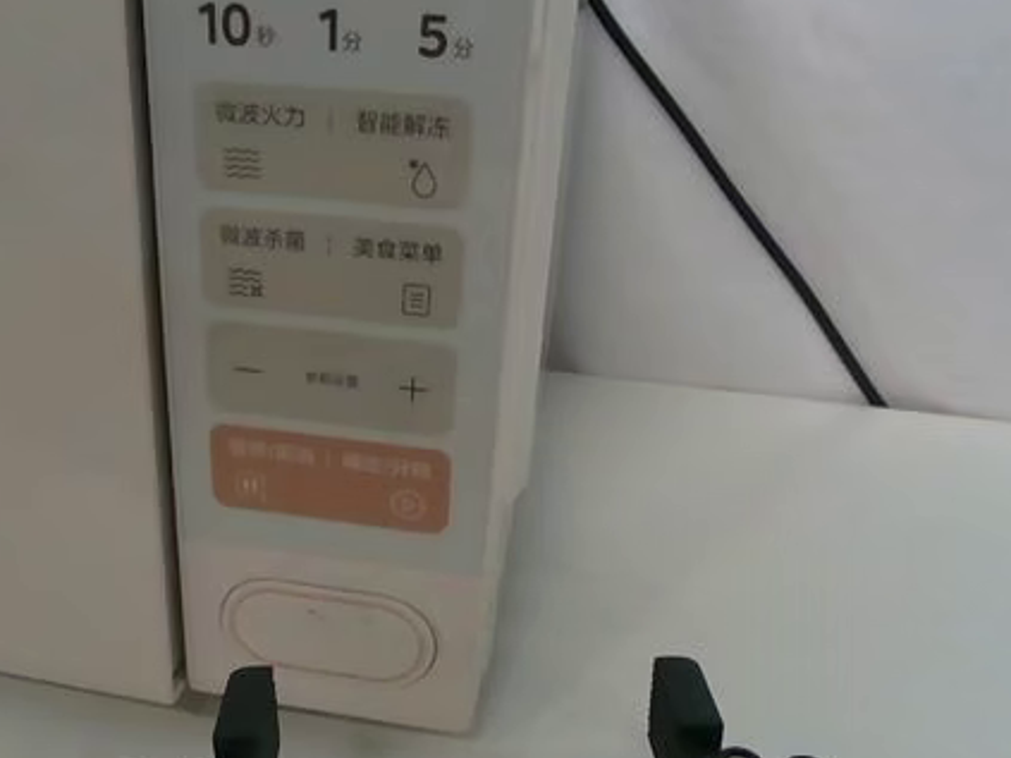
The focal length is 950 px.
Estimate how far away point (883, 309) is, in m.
0.46
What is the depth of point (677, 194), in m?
0.46
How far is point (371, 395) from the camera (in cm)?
21.1
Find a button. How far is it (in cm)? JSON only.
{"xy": [290, 625], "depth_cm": 24.3}
